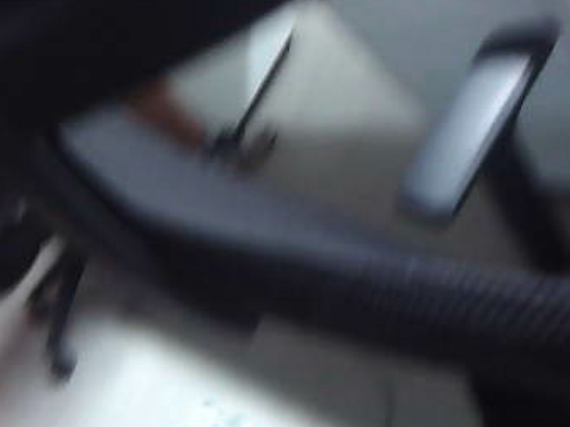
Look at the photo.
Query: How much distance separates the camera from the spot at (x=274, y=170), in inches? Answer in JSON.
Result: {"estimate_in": 85.0}
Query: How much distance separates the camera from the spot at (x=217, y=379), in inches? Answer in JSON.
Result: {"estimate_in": 69.7}
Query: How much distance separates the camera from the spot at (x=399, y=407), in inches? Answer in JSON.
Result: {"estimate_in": 55.2}
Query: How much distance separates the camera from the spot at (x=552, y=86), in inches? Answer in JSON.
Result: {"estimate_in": 46.3}
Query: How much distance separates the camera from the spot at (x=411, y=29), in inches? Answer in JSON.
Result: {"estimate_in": 48.0}
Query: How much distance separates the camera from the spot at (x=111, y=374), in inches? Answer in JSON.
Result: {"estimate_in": 80.0}
